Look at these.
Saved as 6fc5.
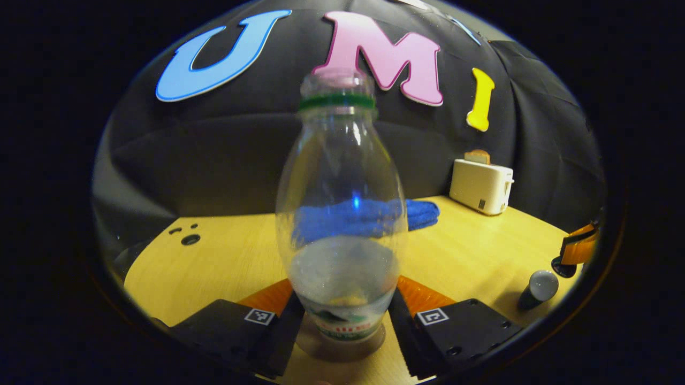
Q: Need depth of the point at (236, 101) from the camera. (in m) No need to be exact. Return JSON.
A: {"answer_m": 0.23}
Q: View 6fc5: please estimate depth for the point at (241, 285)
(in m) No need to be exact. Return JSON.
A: {"answer_m": 0.18}
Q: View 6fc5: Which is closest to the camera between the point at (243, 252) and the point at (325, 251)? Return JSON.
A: {"answer": "point at (325, 251)"}
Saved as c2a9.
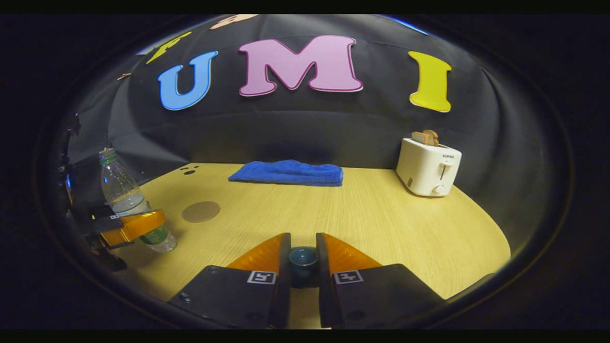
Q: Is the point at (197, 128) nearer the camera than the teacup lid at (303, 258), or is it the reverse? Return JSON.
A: {"answer": "teacup lid at (303, 258)"}
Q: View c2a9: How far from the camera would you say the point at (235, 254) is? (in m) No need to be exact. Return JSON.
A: {"answer_m": 0.19}
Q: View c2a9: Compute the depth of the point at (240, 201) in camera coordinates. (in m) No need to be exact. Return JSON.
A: {"answer_m": 0.35}
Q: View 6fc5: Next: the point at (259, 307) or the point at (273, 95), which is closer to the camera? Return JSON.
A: {"answer": "point at (259, 307)"}
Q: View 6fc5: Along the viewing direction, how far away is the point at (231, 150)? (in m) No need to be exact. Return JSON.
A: {"answer_m": 0.28}
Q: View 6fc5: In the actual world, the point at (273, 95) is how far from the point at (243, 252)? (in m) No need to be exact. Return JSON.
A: {"answer_m": 0.33}
